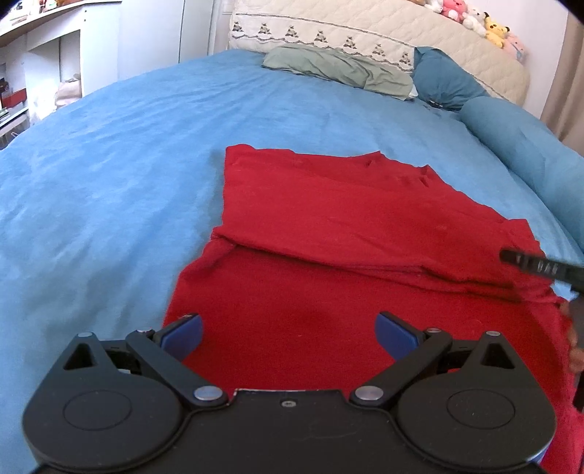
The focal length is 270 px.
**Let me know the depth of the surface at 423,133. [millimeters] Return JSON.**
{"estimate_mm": 567}

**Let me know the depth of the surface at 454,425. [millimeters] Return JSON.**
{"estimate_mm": 43}

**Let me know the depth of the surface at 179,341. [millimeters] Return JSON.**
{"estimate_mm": 108}

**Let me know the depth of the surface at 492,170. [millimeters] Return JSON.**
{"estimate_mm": 491}

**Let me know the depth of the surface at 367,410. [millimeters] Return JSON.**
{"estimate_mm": 55}

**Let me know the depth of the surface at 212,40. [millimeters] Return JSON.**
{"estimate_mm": 1269}

